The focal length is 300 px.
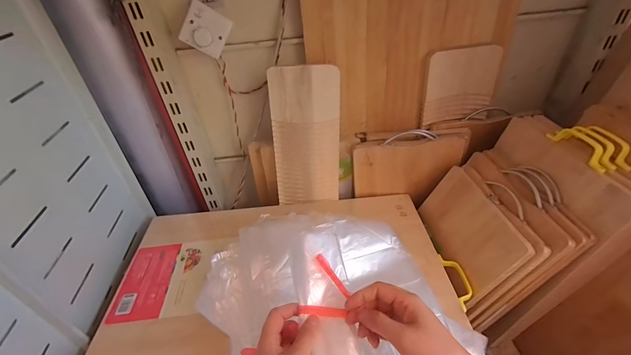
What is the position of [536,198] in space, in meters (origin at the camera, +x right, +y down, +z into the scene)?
(0.409, 0.039, 0.562)

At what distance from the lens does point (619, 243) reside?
0.477 metres

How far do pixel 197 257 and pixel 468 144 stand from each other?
0.670 m

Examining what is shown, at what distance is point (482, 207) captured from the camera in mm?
615

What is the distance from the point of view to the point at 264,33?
67.4 centimetres

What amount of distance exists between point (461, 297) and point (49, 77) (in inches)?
33.87

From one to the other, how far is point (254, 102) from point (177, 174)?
0.932 feet

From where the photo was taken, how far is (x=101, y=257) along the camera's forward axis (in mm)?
644

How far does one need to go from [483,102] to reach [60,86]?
0.917 meters

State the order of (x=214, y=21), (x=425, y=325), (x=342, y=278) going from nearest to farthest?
(x=425, y=325)
(x=342, y=278)
(x=214, y=21)

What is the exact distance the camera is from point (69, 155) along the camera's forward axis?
584 mm

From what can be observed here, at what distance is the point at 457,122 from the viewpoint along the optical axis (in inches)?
29.39

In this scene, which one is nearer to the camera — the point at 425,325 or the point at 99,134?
the point at 425,325

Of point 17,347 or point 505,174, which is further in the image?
point 505,174

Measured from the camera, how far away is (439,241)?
0.686 m

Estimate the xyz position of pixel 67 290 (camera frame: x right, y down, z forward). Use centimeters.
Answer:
(-44.2, 20.1, 54.2)

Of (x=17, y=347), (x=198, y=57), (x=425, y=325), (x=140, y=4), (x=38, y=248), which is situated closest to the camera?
(x=425, y=325)

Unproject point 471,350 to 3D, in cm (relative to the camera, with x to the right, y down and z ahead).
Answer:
(24.7, 27.4, 48.0)

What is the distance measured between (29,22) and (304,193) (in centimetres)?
60.9

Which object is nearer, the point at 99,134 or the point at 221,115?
the point at 99,134

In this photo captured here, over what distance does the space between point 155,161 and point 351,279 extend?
22.85 inches

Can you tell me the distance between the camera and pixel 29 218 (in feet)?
1.583

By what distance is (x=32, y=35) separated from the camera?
52.3cm
